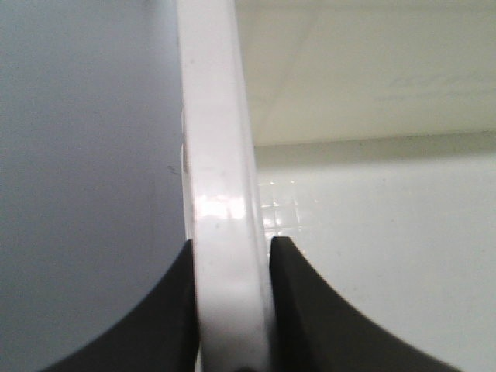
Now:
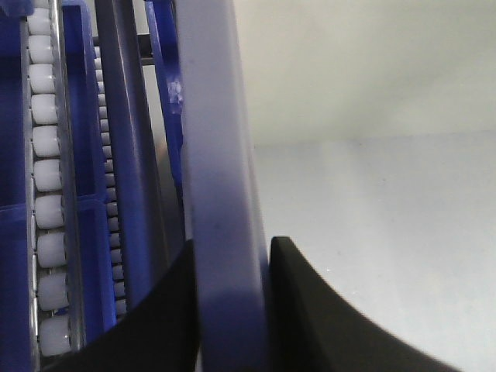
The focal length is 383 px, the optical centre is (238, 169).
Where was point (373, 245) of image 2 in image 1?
[375, 247]
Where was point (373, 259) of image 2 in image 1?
[375, 261]
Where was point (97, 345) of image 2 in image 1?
on the gripper
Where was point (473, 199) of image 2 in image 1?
[475, 201]
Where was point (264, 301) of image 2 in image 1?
moved
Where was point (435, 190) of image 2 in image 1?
[437, 192]
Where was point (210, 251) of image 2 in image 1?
moved
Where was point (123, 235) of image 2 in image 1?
moved
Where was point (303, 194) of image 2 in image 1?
[305, 196]
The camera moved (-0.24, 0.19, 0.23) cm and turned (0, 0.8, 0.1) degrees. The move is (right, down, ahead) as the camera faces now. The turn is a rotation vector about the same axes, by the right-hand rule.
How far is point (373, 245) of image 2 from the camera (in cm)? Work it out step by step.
In image 1: (375, 247)
Lens distortion: small
Corrected for the turn = (375, 247) rotated by (0, -0.8, -0.1) degrees = (369, 246)
Disparity in x = 369 − 373 = -4 px, too small to triangulate
Depth by eye ≈ 32.0 cm
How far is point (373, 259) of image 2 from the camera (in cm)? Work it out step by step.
In image 1: (375, 261)
Lens distortion: small
Corrected for the turn = (375, 261) rotated by (0, -0.8, -0.1) degrees = (369, 260)
Disparity in x = 369 − 373 = -4 px, too small to triangulate
Depth by eye ≈ 31.6 cm
